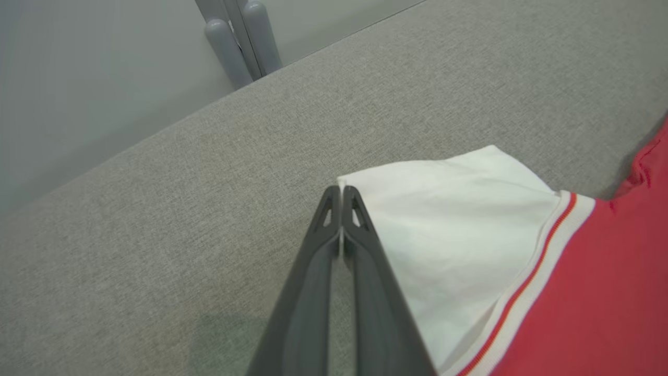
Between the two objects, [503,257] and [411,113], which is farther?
[411,113]

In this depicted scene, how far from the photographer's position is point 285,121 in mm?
187

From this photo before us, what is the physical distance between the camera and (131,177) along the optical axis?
17.3 cm

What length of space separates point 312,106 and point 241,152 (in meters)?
0.06

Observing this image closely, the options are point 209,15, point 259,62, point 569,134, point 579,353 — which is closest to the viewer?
point 579,353

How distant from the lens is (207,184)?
16.7 cm

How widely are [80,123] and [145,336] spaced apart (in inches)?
17.70

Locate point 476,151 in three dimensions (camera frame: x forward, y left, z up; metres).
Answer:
(0.171, -0.097, 0.019)

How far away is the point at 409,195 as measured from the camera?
5.47 inches

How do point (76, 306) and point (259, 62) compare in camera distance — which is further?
point (259, 62)

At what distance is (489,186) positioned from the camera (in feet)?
0.47

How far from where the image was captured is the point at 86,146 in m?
0.43

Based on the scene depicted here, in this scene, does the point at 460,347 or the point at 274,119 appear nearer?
the point at 460,347

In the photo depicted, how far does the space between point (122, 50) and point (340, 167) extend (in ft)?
1.32

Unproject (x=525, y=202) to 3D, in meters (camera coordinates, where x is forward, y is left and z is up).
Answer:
(0.143, -0.109, -0.013)

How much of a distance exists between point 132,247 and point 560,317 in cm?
24.5

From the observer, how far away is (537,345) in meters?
0.12

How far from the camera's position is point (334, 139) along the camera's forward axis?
17.9 cm

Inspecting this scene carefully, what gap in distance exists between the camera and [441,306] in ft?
0.41

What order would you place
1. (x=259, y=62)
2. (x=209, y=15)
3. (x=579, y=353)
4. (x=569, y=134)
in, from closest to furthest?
1. (x=579, y=353)
2. (x=569, y=134)
3. (x=209, y=15)
4. (x=259, y=62)

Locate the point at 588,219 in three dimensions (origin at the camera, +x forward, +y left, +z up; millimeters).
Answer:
(144, -151, -23)

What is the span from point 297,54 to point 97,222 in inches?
19.23
